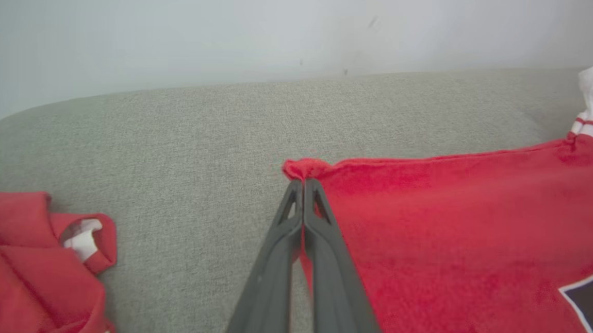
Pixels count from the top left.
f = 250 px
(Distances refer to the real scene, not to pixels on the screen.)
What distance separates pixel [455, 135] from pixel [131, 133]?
It comes to 11 in.
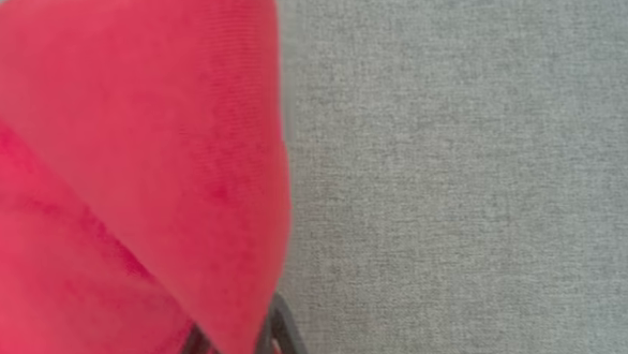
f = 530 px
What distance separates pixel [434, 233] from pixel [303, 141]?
It comes to 2 in.
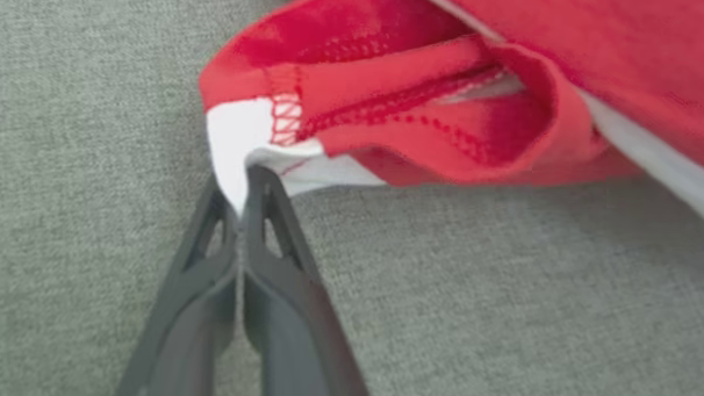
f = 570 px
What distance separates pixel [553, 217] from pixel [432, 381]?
It comes to 2 in.
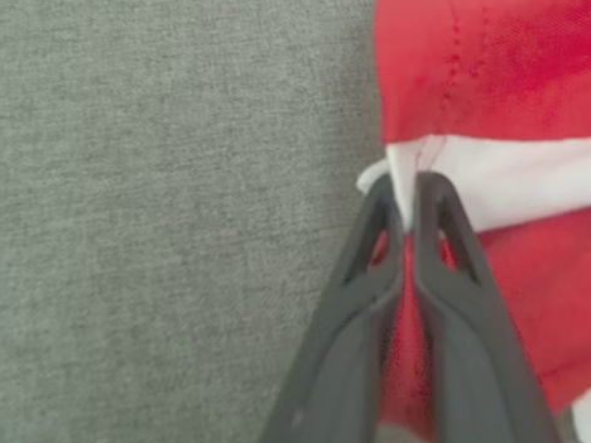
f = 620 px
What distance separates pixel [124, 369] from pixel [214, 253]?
It comes to 1 in.
